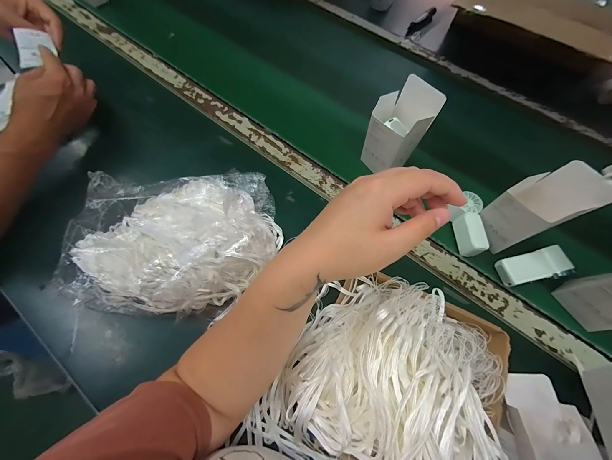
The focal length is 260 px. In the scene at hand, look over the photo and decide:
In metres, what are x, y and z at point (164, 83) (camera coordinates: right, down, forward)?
(-0.281, -0.290, 0.523)

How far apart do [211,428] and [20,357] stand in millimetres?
1199

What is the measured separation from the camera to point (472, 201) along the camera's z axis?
40.0 centimetres

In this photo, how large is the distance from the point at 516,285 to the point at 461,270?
7.3 centimetres

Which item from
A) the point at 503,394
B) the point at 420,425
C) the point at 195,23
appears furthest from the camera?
the point at 195,23

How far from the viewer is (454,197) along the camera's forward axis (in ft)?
0.62

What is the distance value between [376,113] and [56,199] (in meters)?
0.54

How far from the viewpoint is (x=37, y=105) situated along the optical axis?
378 millimetres

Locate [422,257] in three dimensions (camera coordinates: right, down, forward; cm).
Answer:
(17.4, 4.2, 39.4)

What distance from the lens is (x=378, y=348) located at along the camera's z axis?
0.877 ft

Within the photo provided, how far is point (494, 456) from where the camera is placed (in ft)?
0.81

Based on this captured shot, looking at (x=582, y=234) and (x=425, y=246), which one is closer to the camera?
(x=425, y=246)

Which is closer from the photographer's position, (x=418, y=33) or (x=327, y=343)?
(x=327, y=343)

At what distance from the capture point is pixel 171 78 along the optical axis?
531 millimetres

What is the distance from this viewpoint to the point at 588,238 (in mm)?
439

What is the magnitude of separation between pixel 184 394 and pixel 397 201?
0.24 meters

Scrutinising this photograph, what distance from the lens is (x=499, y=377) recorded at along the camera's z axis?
28.7 centimetres

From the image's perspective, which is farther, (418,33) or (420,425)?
(418,33)

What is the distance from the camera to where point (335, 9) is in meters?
0.67

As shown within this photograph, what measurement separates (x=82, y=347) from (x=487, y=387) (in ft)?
1.60

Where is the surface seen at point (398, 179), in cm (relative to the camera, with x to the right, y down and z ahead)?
(6.1, -3.4, 17.5)

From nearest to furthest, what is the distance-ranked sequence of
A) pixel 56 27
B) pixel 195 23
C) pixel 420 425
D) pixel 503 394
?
pixel 420 425 → pixel 503 394 → pixel 56 27 → pixel 195 23

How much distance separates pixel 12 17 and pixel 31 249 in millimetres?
441
